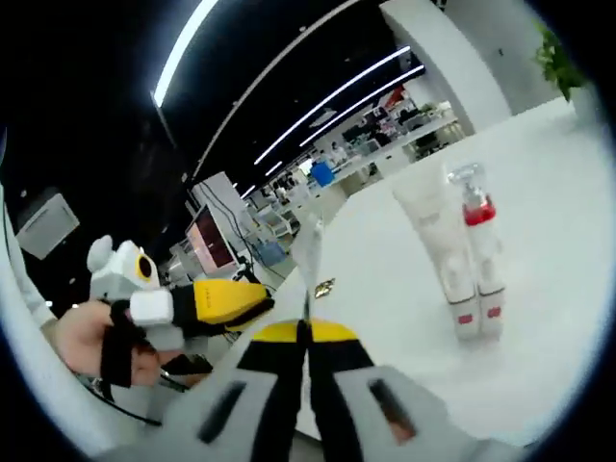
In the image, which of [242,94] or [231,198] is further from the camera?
[231,198]

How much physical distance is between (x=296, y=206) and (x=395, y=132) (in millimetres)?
2619

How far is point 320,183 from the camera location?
3.032m

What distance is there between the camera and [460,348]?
146mm

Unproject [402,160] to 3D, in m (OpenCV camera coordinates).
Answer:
(1.118, -0.806, 2.048)

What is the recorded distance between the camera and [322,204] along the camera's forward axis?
2.916 metres

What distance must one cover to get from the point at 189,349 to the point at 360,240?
0.545m

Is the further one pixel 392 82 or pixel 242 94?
pixel 392 82

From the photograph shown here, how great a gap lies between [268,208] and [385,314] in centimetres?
354.3

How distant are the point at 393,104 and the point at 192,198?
18.289 feet

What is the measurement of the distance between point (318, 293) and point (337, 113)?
224.59 inches

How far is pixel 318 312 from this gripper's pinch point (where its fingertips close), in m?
0.303

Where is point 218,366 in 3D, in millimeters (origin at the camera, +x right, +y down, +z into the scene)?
(-229, 358, 403)

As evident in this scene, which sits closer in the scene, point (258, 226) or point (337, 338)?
point (337, 338)

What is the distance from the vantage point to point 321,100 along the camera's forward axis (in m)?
4.088

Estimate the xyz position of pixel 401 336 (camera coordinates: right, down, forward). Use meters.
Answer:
(0.129, 0.145, 0.223)

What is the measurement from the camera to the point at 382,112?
4022 mm

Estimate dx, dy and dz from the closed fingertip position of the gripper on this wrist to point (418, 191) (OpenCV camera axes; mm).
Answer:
(95, -92, 41)

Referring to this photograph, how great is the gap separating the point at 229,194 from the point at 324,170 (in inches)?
107.61

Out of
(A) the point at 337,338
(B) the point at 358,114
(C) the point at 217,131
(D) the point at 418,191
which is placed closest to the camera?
(A) the point at 337,338

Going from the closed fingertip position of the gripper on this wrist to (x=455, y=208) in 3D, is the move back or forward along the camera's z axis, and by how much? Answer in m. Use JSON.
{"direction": "forward", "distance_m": 0.028}

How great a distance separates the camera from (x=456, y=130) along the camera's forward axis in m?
2.181

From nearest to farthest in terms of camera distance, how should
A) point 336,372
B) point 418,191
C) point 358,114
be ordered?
1. point 336,372
2. point 418,191
3. point 358,114

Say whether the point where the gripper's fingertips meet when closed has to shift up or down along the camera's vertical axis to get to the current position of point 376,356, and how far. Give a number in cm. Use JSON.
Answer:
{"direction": "down", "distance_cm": 11.5}

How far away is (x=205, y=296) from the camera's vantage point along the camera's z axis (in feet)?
0.392

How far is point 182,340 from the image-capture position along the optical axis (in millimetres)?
110

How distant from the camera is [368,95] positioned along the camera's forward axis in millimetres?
4407
